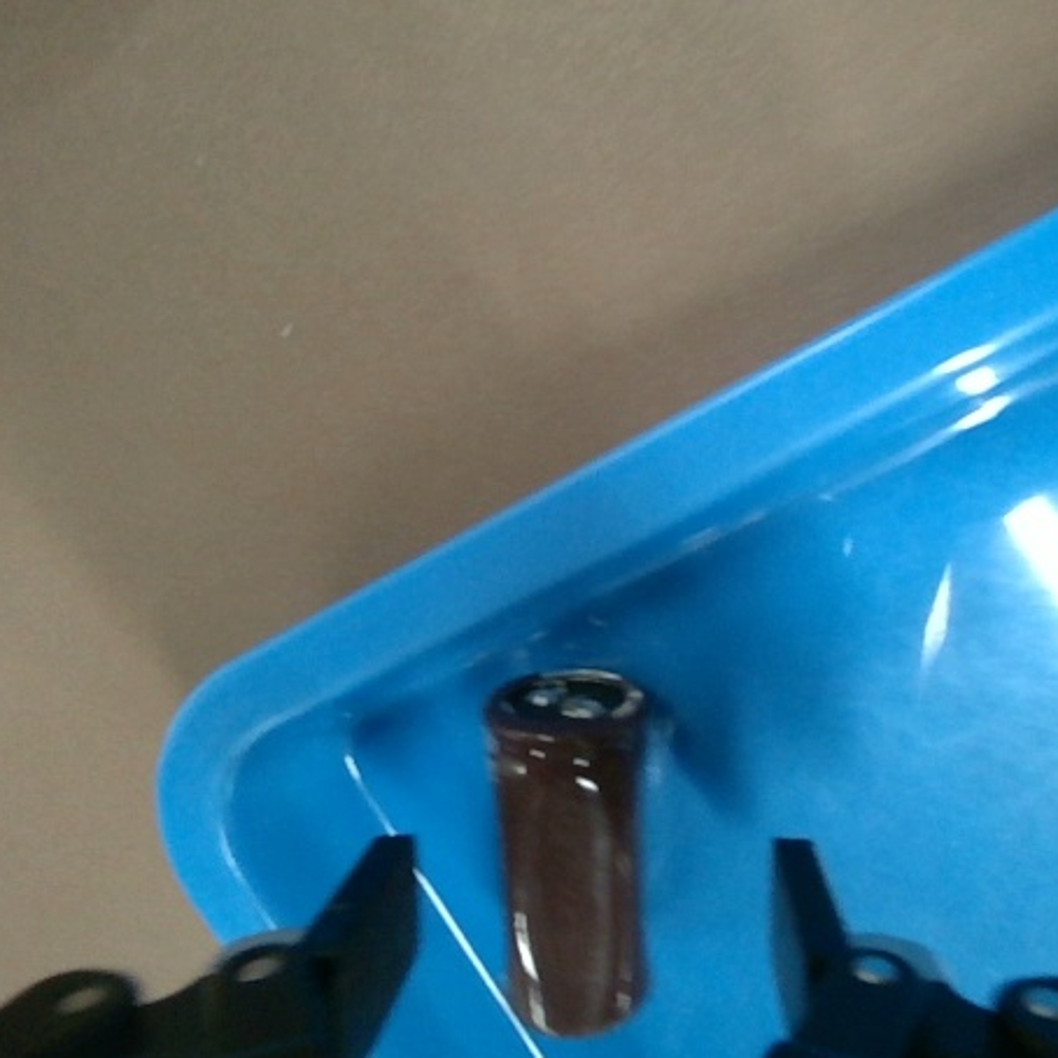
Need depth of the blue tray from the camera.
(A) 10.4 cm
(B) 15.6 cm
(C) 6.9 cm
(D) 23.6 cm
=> B
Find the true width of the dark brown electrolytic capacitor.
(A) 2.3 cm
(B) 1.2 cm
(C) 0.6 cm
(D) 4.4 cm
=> A
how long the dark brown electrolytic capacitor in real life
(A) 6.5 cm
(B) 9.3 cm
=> A
